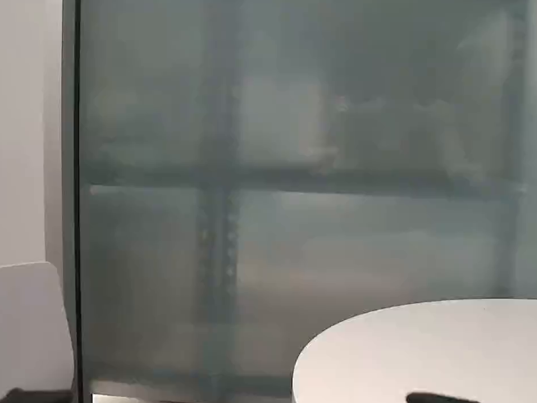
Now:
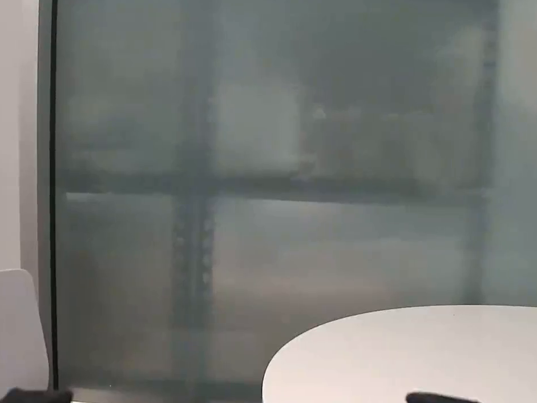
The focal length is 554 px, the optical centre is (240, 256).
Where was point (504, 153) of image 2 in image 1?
[533, 145]
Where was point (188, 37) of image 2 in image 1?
[211, 29]
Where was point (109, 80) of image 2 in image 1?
[132, 73]
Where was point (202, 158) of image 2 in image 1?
[225, 151]
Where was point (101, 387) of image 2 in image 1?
[125, 381]
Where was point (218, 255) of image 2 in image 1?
[241, 248]
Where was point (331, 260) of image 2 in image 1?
[356, 253]
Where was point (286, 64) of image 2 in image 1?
[310, 56]
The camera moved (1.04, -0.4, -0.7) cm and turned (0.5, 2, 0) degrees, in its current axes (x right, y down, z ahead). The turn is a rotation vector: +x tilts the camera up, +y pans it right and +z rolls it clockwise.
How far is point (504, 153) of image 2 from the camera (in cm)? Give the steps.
In image 1: (533, 145)
Lens distortion: too large to triangulate
Depth ≈ 107.1 cm
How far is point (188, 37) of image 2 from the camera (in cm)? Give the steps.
In image 1: (211, 29)
Lens distortion: small
Corrected for the turn = (211, 29) rotated by (-0.5, -2, 0) degrees = (192, 34)
Parallax in x = 192 - 188 = 4 px, too small to triangulate
Depth ≈ 109.9 cm
